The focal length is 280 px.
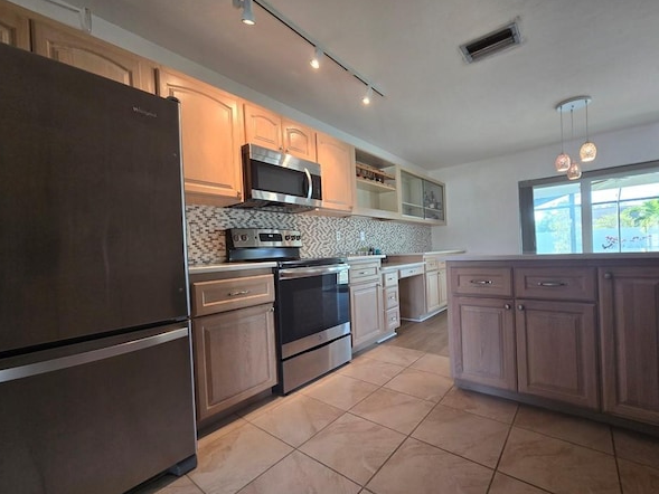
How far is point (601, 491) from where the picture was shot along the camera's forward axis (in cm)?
105

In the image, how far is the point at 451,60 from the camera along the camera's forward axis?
213 centimetres

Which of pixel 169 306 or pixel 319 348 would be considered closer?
pixel 169 306

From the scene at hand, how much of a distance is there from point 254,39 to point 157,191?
1289mm

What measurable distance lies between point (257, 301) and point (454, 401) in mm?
1428

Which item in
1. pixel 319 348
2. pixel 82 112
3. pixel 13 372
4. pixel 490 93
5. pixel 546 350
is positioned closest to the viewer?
pixel 13 372

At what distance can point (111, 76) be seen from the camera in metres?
1.49

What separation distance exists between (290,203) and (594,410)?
2.27m

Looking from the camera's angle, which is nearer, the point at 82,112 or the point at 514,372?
the point at 82,112

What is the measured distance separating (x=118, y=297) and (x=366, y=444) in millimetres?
1335

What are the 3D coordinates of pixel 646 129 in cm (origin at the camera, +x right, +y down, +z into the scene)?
(396, -147, 342)

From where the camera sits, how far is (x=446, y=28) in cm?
180

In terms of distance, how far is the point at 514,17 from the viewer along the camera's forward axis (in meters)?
1.73

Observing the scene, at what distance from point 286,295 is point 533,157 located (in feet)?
14.4

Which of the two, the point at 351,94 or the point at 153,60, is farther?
the point at 351,94

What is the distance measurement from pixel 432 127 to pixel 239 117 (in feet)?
7.75

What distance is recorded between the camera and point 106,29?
5.65ft

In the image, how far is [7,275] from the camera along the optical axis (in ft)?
3.00

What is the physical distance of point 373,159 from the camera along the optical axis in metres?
3.59

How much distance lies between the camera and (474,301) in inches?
70.7

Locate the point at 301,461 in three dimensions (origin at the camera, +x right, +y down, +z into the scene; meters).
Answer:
(-0.13, 1.02, 1.32)

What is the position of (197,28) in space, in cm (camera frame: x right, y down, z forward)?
(-80, -134, 176)

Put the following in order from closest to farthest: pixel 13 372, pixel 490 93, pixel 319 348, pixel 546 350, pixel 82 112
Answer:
1. pixel 13 372
2. pixel 82 112
3. pixel 546 350
4. pixel 319 348
5. pixel 490 93
